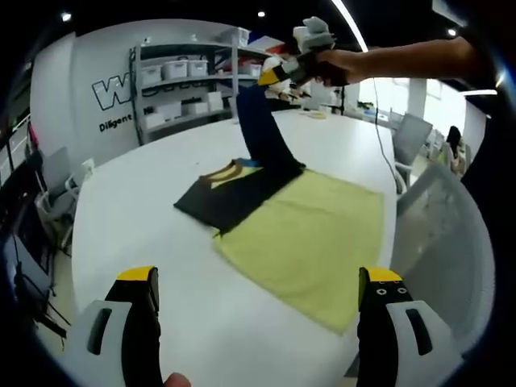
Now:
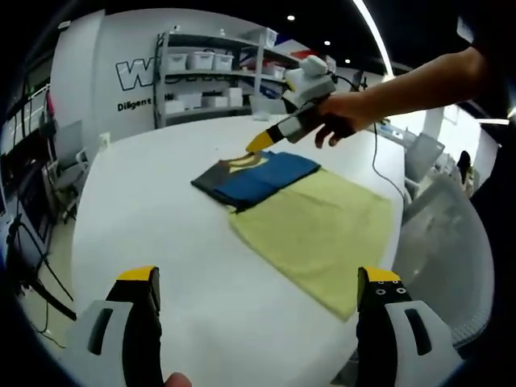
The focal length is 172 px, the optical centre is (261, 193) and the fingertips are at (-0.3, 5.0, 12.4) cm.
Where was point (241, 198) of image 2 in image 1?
[225, 217]
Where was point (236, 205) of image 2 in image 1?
[219, 227]
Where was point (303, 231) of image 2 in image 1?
[291, 245]
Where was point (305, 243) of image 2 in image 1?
[293, 258]
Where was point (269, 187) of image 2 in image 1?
[253, 199]
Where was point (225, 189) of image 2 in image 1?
[208, 208]
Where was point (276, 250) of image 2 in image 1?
[266, 270]
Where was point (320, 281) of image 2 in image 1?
[313, 299]
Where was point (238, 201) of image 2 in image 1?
[222, 220]
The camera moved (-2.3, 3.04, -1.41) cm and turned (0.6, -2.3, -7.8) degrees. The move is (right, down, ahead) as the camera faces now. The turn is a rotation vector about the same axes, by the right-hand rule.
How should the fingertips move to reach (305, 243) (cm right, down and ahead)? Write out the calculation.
In image 1: (293, 258)
Lens distortion: too large to triangulate
Depth ≈ 25.6 cm
Right of the camera ≈ 6.9 cm
Down from the camera ≈ 7.8 cm
Offset = (right, down, depth) - fingertips = (6.9, 7.8, 25.6) - (-0.3, 5.0, 12.4) = (7.2, 2.8, 13.2) cm
Would closing now pinch that exact spot? no
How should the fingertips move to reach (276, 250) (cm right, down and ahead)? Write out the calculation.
In image 1: (266, 270)
Lens distortion: too large to triangulate
Depth ≈ 24.0 cm
Right of the camera ≈ 2.3 cm
Down from the camera ≈ 8.3 cm
Offset = (right, down, depth) - fingertips = (2.3, 8.3, 24.0) - (-0.3, 5.0, 12.4) = (2.6, 3.3, 11.6) cm
Would closing now pinch that exact spot? no
